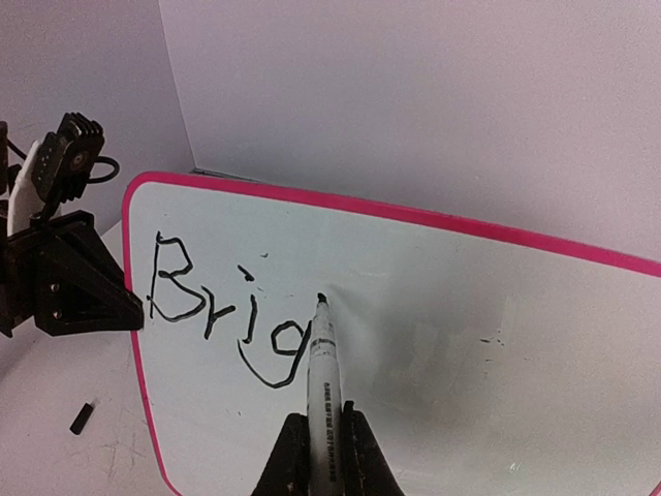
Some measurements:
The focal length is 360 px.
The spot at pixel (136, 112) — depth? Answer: roughly 64.0 centimetres
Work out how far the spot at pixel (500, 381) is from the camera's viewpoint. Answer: roughly 13.1 centimetres
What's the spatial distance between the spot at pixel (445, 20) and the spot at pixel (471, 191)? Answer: roughly 26.1 centimetres
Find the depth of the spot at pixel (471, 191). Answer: roughly 51.8 centimetres
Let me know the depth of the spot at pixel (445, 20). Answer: roughly 37.2 centimetres
